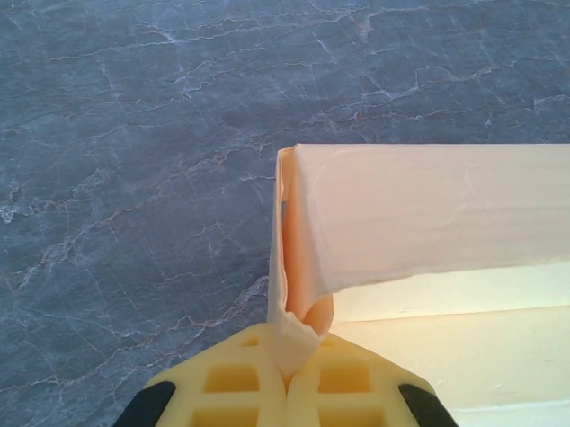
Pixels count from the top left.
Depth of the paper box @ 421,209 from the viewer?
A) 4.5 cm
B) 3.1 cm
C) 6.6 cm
C)
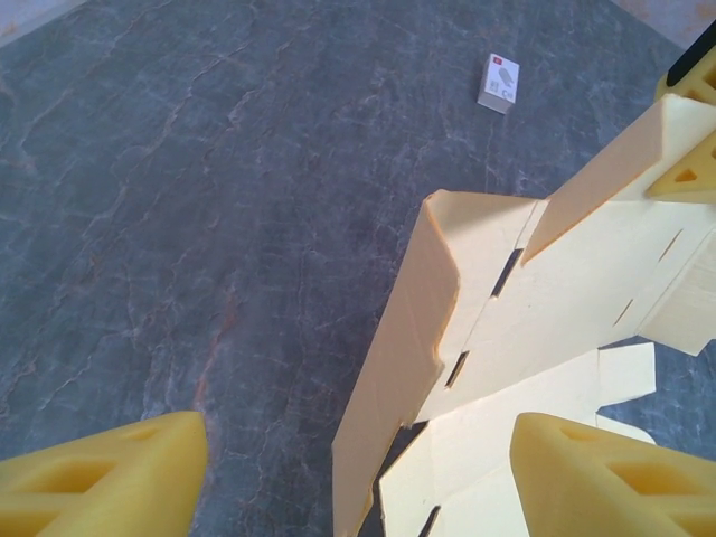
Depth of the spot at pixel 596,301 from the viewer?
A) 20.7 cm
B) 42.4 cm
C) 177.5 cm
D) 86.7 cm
A)
